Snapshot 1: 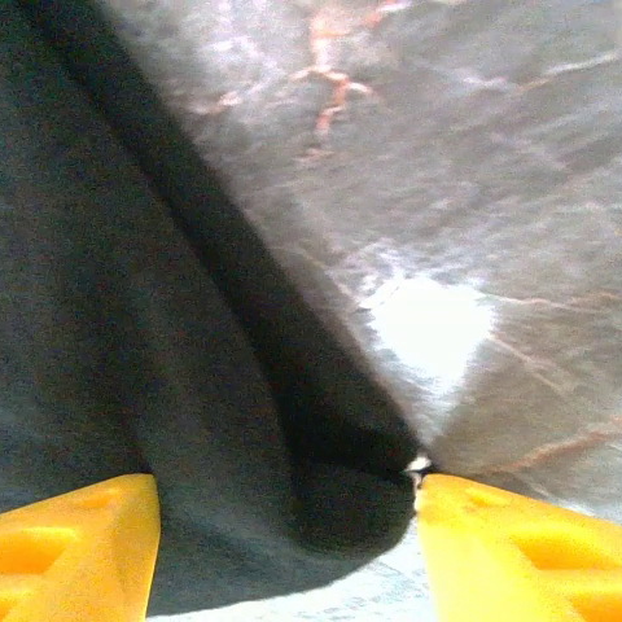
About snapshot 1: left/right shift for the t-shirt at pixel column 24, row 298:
left: 5 centimeters
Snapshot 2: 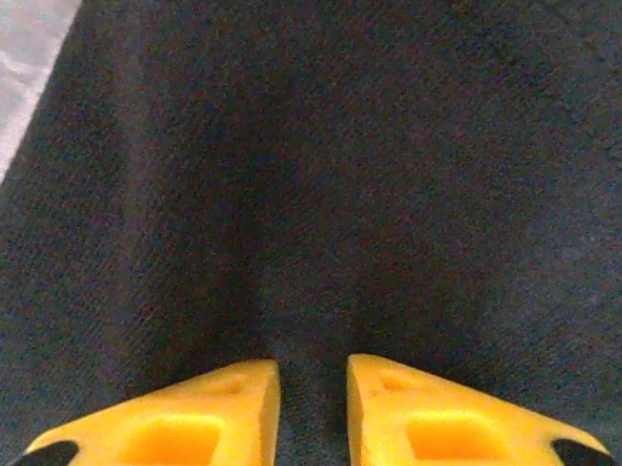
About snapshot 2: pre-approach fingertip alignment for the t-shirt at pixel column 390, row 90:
right: 1 centimeter; up: 5 centimeters
